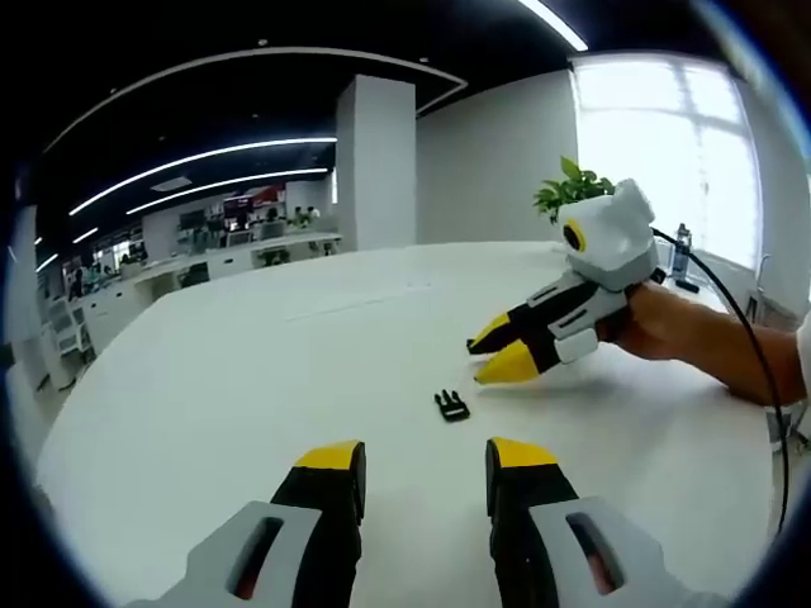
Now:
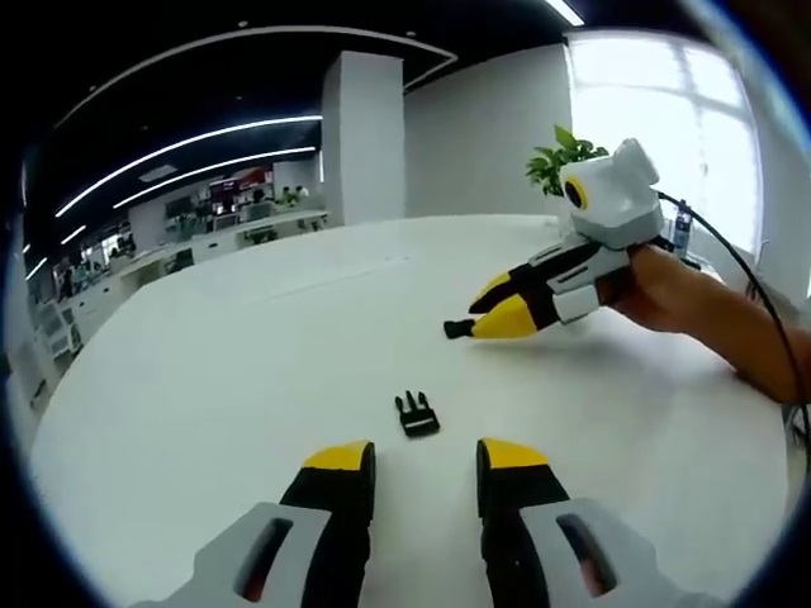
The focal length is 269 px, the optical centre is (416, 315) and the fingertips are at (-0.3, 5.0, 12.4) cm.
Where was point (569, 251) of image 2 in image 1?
[566, 291]
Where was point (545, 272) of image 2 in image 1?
[545, 316]
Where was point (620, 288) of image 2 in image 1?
[618, 327]
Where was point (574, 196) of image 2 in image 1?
[572, 239]
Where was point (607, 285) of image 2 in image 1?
[606, 326]
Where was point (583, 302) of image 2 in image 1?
[583, 344]
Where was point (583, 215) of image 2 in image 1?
[581, 257]
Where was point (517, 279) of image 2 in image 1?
[516, 320]
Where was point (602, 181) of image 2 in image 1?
[600, 223]
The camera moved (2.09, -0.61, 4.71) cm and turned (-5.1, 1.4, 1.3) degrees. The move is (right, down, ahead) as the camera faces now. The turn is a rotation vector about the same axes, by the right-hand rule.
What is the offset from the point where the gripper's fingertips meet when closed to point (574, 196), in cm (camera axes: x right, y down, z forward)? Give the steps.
Match in image 1: (572, 239)
Lens distortion: too large to triangulate
Depth ≈ 16.1 cm
Right of the camera ≈ 11.9 cm
Down from the camera ≈ -8.9 cm
From the fingertips = (right, down, depth) - fingertips = (11.9, -8.9, 16.1) - (-0.3, 5.0, 12.4) = (12.2, -13.9, 3.7) cm
Is that point where the fingertips would close? no
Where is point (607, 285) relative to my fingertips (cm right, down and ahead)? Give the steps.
Match in image 1: (606, 326)
Lens distortion: too large to triangulate
Depth ≈ 15.7 cm
Right of the camera ≈ 13.8 cm
Down from the camera ≈ -2.2 cm
From the fingertips = (right, down, depth) - fingertips = (13.8, -2.2, 15.7) - (-0.3, 5.0, 12.4) = (14.1, -7.2, 3.3) cm
Is that point where the fingertips would close? no
